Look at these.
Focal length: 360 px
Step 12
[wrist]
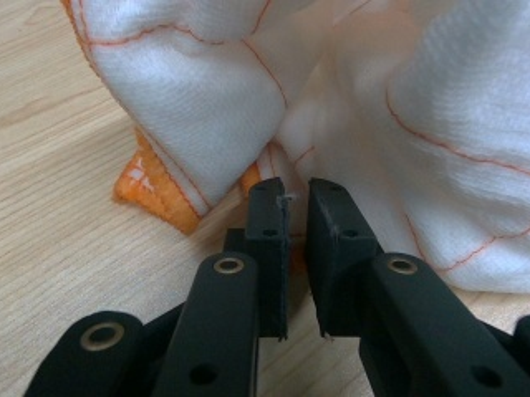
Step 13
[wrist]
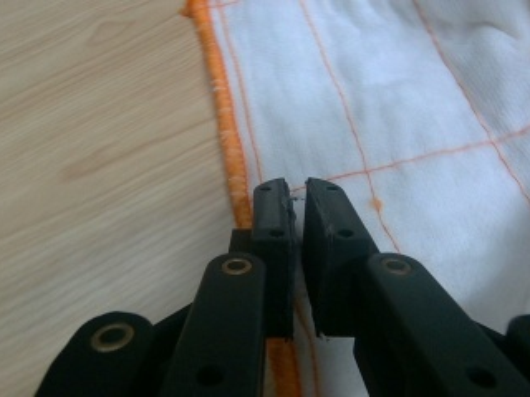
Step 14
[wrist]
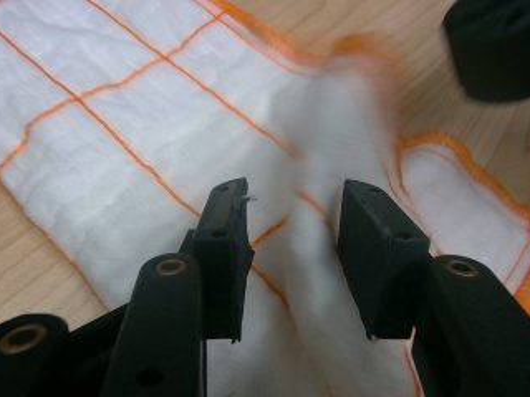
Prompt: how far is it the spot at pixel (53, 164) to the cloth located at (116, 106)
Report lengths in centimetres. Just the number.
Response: 3.4

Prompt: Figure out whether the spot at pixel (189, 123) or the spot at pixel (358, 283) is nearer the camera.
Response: spot at pixel (358, 283)

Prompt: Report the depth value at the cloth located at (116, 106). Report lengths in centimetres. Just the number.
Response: 14.4

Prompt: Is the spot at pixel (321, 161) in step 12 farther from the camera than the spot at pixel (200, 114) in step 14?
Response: Nope.

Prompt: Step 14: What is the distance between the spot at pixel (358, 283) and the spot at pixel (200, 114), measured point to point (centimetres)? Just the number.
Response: 9.6

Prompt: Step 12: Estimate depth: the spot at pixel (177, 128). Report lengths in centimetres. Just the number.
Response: 8.4

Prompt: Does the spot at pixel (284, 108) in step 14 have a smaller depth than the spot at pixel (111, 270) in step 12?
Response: Nope.

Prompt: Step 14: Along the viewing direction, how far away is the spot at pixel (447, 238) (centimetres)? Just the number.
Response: 13.2

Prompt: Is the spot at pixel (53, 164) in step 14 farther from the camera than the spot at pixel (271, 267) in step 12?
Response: Yep.

